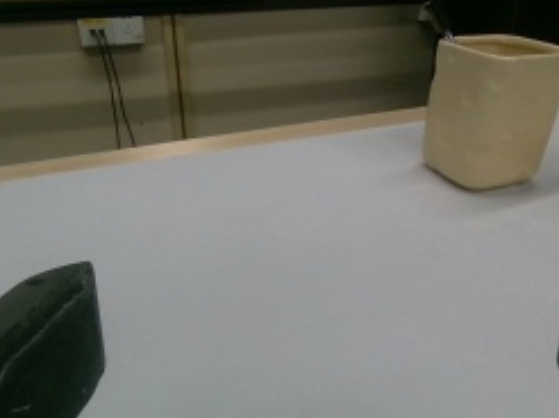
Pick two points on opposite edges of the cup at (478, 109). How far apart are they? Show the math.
Physical span ≈ 9.9 cm
Opposite edges: (427, 100), (552, 123)
Apparent span = √((552 − 427)² + (123 − 100)²) = 127 px
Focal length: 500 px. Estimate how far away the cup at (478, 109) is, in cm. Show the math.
Depth = focal length × physical span / apparent span = 500 × 9.9 / 127 = 39.0 cm
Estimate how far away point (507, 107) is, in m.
0.365
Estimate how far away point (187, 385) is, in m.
0.234
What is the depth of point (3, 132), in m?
1.352
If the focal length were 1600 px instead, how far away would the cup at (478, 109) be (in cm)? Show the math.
Depth = focal length × physical span / apparent span = 1600 × 9.9 / 127 = 124.7 cm
